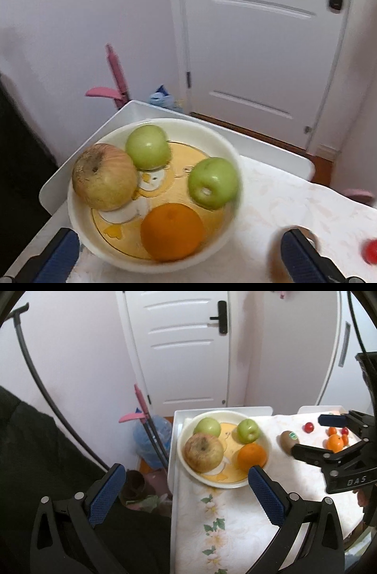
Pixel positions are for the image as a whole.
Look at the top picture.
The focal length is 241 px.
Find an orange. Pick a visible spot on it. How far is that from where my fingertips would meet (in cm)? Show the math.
Where the fingertips would meet: pixel (180, 229), depth ≈ 12.9 cm
Orange: pixel (172, 231), depth ≈ 19.8 cm
Forward = object depth - fingertip depth = 19.8 - 12.9 = 6.9 cm
Right of the fingertips ≈ -0.6 cm
Down from the fingertips ≈ 2.1 cm
Distance = √(forward² + right² + down²) = √(6.9² + (-0.6)² + 2.1²) = 7.2 cm
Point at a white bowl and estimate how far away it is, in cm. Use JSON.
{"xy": [228, 147], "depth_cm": 27.5}
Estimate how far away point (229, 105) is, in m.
1.325
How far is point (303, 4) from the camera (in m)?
0.713
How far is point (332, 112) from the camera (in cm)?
98.5
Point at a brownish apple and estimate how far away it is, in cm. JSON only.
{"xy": [104, 176], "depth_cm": 22.1}
